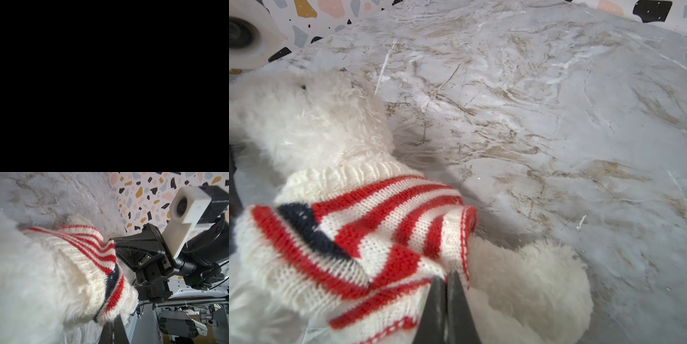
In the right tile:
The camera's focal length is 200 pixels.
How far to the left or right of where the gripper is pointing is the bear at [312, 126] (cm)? Left 8.9 cm.
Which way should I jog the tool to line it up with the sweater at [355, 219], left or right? Left.
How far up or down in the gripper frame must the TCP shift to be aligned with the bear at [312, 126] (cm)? Up 4.9 cm.
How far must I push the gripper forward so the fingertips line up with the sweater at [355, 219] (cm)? Approximately 1.7 cm.
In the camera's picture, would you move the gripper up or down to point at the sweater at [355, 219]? Up.
